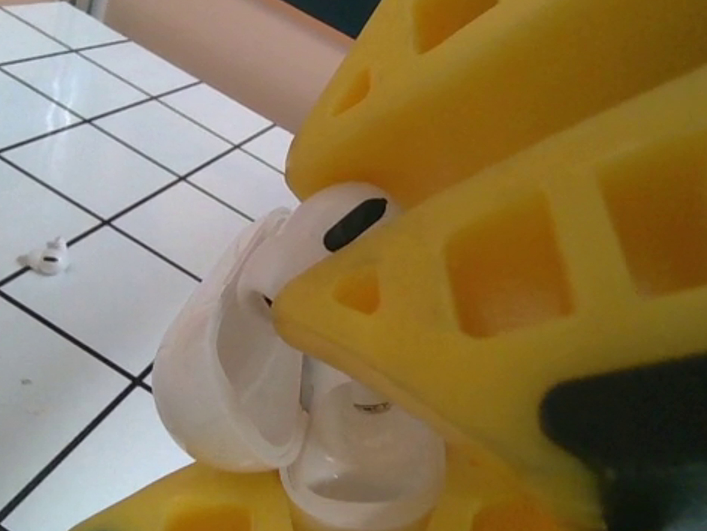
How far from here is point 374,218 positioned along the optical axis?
0.224ft

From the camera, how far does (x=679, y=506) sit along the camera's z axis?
0.130ft

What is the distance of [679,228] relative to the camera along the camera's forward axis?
4.1cm

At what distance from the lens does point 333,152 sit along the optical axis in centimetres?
6.7

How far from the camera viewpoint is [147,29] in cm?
72.0

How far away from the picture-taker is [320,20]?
2.173 ft

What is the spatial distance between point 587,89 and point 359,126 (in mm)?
23

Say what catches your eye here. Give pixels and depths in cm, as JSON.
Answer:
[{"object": "white charging case", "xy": [358, 483], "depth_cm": 7.4}, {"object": "earbud", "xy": [341, 221], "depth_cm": 6.8}]

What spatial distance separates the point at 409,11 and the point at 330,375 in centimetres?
4.9

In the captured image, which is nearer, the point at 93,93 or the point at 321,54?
the point at 93,93

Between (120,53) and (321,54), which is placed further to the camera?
(321,54)

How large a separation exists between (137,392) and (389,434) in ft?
0.903

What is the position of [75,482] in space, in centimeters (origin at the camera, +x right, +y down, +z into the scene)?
(-12.8, 10.0, 27.0)

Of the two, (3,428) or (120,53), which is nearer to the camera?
(3,428)

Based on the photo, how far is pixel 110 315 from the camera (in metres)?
0.353

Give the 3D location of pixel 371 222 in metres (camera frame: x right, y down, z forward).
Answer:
(0.002, -0.005, 0.068)

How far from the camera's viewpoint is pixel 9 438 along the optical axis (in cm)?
27.1

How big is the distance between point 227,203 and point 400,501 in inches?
17.76
